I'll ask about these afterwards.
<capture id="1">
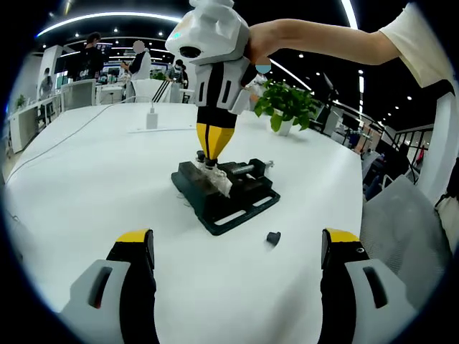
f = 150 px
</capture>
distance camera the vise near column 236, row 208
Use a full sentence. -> The picture puts the vise near column 236, row 208 at a depth of 22.0 cm.
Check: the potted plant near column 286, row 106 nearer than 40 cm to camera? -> No.
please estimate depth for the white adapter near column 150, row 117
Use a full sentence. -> In camera coordinates, the white adapter near column 150, row 117 has a depth of 39.7 cm.
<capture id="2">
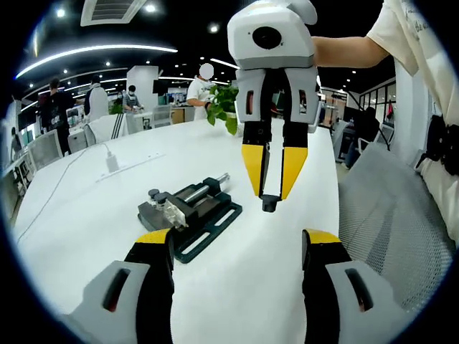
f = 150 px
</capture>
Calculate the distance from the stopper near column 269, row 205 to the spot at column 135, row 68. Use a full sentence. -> Going straight from the stopper near column 269, row 205 to the spot at column 135, row 68 covers 562.1 cm.
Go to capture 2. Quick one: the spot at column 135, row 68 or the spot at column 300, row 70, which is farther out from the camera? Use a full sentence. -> Between the spot at column 300, row 70 and the spot at column 135, row 68, the more distant from the lens is the spot at column 135, row 68.
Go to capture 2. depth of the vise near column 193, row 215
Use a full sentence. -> Along the camera's viewing axis, the vise near column 193, row 215 is 20.2 cm out.
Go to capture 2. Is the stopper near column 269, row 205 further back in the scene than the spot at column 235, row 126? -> No.
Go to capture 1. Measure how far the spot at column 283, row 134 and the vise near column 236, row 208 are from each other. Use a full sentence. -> The distance from the spot at column 283, row 134 to the vise near column 236, row 208 is 64.8 cm.
